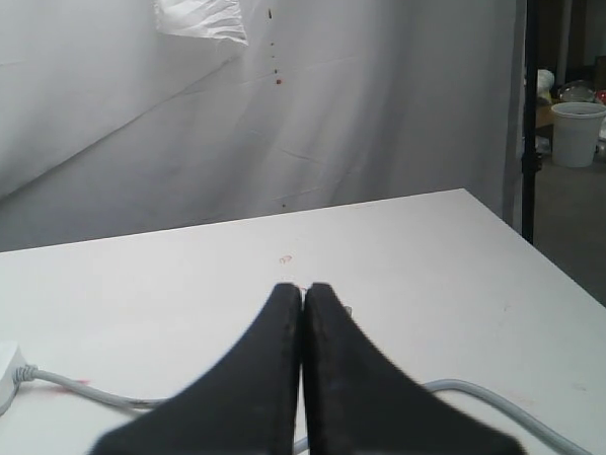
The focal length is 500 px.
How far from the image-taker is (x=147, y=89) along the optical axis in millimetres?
823

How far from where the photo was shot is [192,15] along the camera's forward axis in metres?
0.730

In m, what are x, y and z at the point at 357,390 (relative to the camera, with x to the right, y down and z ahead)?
(0.008, 0.023, 0.072)

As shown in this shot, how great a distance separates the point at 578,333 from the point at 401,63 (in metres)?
0.595

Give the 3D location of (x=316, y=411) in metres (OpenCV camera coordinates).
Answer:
(0.002, 0.030, 0.082)

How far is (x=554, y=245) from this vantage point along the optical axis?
1946 mm

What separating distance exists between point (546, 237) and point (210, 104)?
1.628m

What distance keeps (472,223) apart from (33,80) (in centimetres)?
69.7

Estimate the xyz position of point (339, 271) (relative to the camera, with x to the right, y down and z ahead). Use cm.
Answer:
(4.0, 4.7, 54.3)

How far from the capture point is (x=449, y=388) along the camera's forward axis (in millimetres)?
382

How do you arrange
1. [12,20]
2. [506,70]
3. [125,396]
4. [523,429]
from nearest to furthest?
[523,429] → [125,396] → [12,20] → [506,70]

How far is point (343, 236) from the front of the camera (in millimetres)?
614

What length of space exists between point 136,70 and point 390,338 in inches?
24.34

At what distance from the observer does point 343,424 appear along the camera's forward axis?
6.1 cm

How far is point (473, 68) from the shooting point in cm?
89.9

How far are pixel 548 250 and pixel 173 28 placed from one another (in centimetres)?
167.0

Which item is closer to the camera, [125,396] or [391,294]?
[125,396]

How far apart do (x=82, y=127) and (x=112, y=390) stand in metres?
0.557

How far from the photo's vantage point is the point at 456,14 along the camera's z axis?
85.7 cm

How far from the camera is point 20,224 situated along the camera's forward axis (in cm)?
88.7

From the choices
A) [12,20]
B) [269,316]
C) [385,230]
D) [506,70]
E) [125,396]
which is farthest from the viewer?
[506,70]

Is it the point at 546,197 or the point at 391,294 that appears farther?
the point at 546,197

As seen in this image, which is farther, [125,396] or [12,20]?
[12,20]
